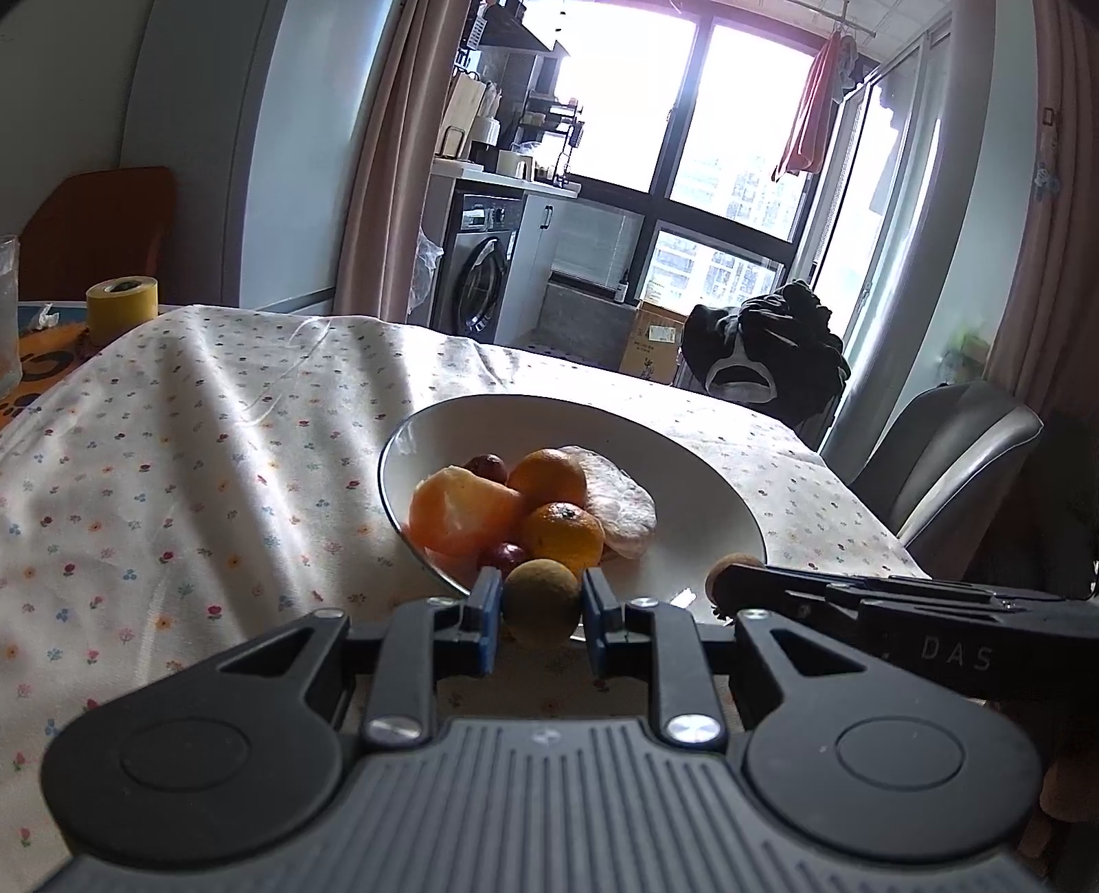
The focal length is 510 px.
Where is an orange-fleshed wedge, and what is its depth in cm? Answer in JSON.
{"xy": [463, 514], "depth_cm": 20.4}
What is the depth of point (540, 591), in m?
0.129
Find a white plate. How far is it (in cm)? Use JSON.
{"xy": [686, 475], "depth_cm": 31.6}
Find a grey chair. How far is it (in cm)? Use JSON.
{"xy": [954, 453], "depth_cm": 85.4}
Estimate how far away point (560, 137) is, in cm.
236.9
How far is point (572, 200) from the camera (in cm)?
258.2
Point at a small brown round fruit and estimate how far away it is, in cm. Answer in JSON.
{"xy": [540, 599], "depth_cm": 12.9}
